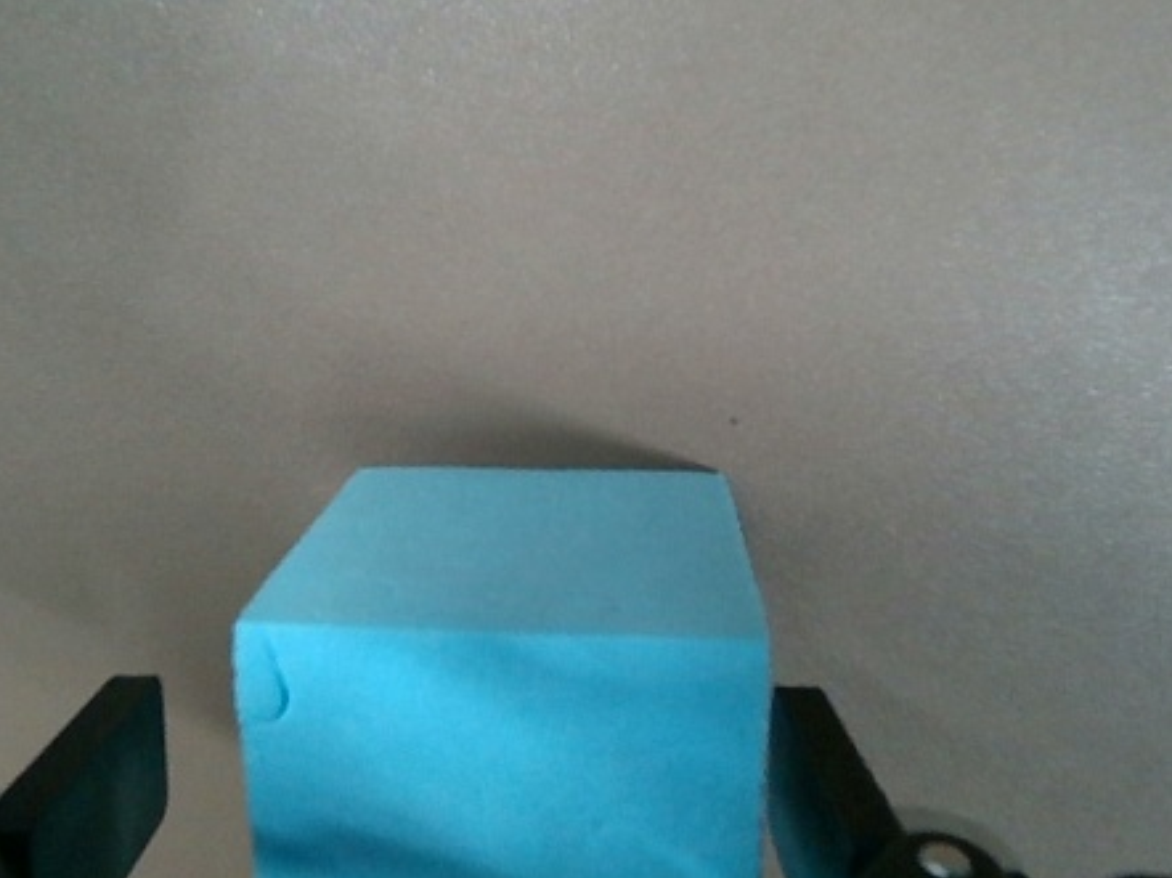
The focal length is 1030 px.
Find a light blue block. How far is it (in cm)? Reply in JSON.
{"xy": [505, 683], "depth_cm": 11.6}
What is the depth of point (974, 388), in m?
0.165
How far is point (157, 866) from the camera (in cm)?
19.5
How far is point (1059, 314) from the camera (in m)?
0.162
